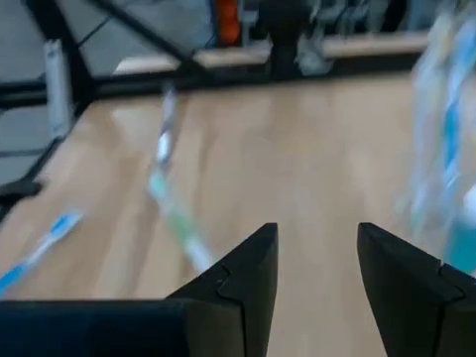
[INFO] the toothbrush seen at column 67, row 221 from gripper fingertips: 34.6 cm
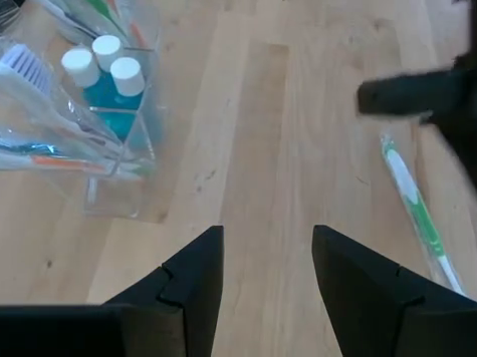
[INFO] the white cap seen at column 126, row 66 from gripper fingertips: 19.2 cm
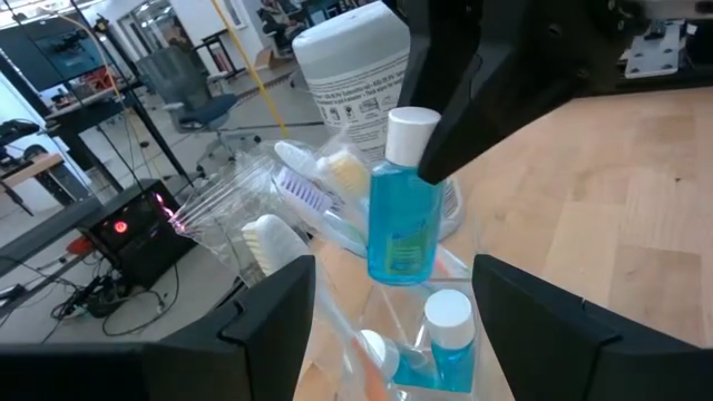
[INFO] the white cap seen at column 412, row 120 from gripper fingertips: 6.3 cm
